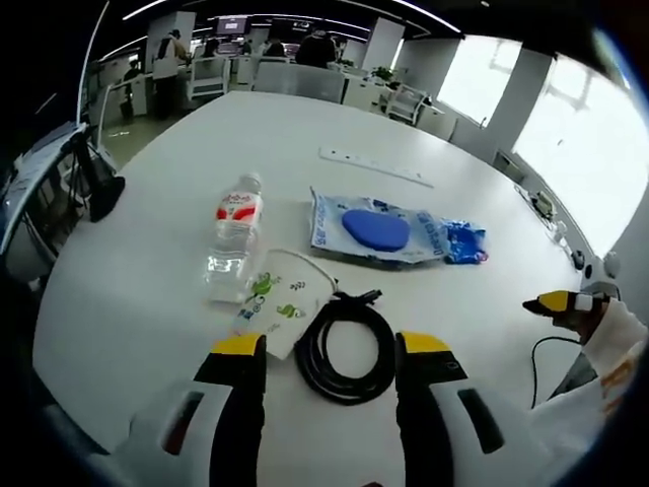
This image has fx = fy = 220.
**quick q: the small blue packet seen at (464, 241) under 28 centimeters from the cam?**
no

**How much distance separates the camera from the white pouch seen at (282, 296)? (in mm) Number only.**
158

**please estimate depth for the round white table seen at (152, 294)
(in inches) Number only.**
6.8

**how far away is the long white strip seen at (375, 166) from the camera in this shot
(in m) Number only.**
0.474

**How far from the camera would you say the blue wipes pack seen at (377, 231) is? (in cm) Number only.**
30.6

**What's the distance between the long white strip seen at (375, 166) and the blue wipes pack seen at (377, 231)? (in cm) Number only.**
23.5

